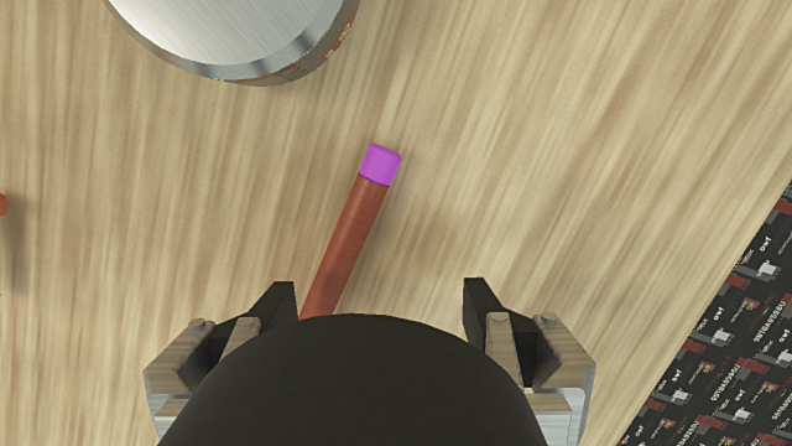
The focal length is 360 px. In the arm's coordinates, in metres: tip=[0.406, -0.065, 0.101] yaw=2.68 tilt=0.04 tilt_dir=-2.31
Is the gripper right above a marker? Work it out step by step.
Marker: at (352, 231)
Going straight down, the gripper lands at: (382, 270)
Offset right in the image ≈ -0.011 m
Offset up in the image ≈ 0.025 m
Image right, in the arm's axes = (cos(yaw), sin(yaw)) = (cos(2.68), sin(2.68)) = (-0.895, 0.445)
Image up, in the arm's axes = (-sin(yaw), cos(yaw)) = (-0.445, -0.895)
Move = offset right * image right + offset up * image up = -0.011 * (-0.895, 0.445) + 0.025 * (-0.445, -0.895) = (-0.001, -0.027) m
Target = tip + move = (0.406, -0.065) + (-0.001, -0.027) = (0.405, -0.092) m
Length of the move = sqrt((-0.001)^2 + (-0.027)^2) = 0.027 m
Lined up (within 0.02 m)? 0.027 >= 0.02, so no
